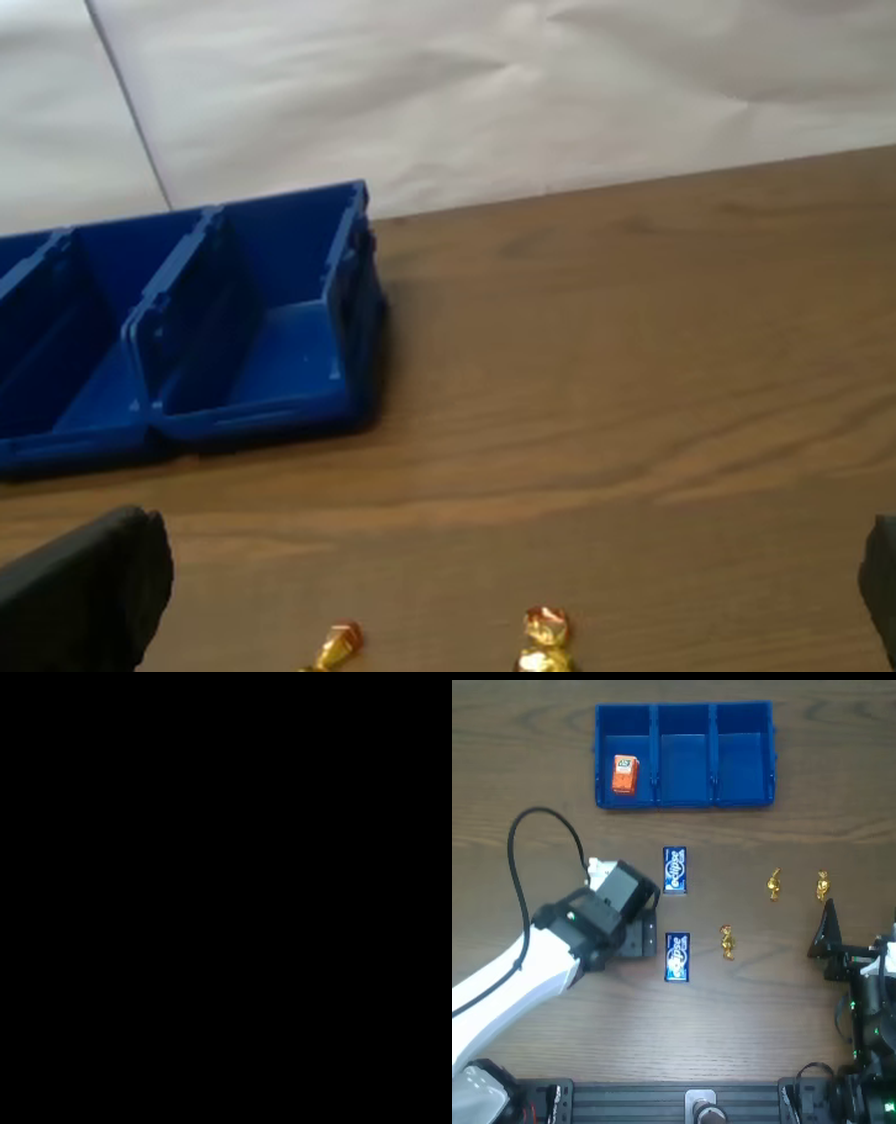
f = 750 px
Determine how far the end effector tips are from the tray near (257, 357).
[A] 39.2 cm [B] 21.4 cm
[A]
